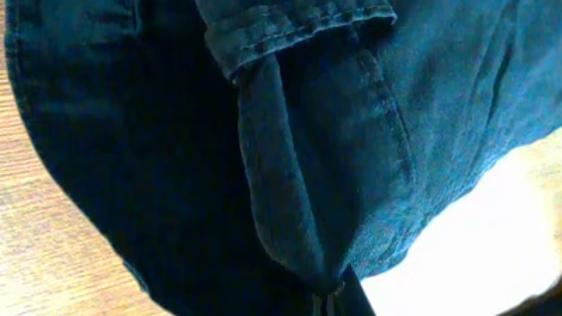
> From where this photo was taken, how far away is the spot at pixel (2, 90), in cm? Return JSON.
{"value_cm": 20.0}
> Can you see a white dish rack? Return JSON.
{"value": false}
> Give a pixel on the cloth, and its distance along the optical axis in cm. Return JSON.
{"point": [440, 54], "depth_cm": 21.7}
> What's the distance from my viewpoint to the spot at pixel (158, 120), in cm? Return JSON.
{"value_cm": 18.1}
